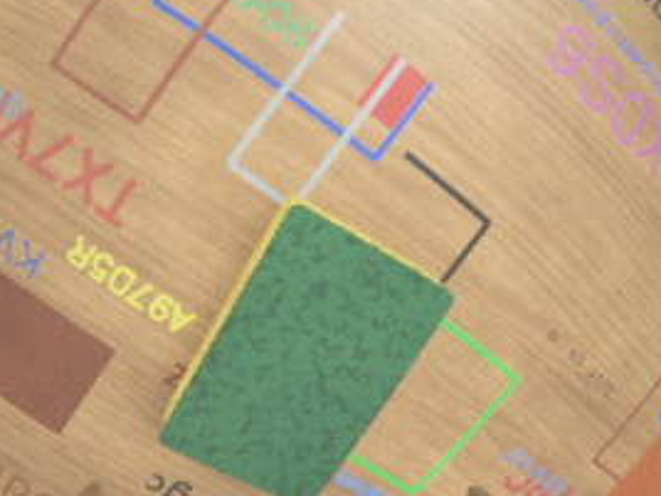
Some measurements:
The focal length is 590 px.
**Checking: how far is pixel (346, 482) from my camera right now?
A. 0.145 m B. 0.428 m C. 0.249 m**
C.

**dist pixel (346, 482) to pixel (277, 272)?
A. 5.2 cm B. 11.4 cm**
B.

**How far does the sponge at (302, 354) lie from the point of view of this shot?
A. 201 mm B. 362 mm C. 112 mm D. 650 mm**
A.

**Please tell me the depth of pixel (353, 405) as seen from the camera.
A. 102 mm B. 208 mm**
B.

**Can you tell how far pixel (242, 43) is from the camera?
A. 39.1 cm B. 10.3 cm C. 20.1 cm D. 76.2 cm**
C.

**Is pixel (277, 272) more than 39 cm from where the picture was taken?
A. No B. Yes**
A.

